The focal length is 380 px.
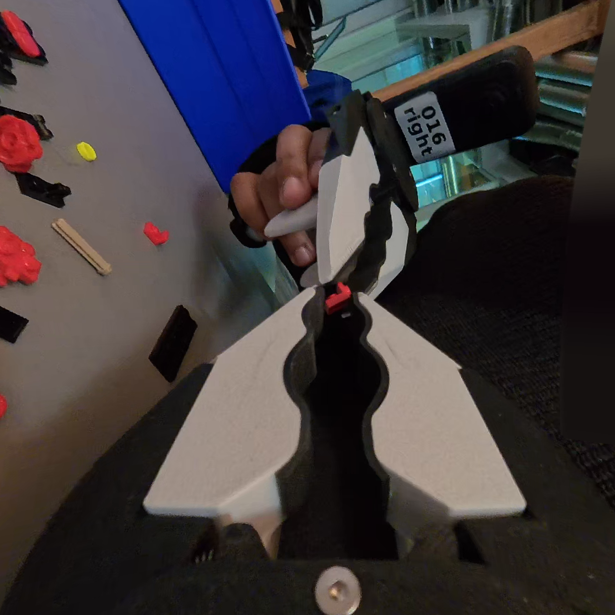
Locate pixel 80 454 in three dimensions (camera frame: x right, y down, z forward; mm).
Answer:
(-72, 48, 129)

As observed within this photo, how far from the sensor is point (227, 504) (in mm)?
64

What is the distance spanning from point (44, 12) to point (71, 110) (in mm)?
53

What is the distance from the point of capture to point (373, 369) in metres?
0.100

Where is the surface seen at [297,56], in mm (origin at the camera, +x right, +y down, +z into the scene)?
(-21, -921, 1502)

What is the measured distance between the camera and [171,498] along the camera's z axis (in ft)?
0.216

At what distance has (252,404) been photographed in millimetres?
84

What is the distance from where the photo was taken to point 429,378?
0.289 feet

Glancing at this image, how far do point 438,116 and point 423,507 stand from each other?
0.787 feet

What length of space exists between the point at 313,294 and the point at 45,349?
89mm

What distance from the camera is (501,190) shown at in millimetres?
341

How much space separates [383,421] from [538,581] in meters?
0.036

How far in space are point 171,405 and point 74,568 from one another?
0.033m

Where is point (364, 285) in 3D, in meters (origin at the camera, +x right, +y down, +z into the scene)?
(0.026, -0.008, 0.165)

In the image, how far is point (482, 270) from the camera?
0.919 feet

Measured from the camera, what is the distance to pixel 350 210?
166 millimetres

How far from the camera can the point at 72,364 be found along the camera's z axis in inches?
5.54
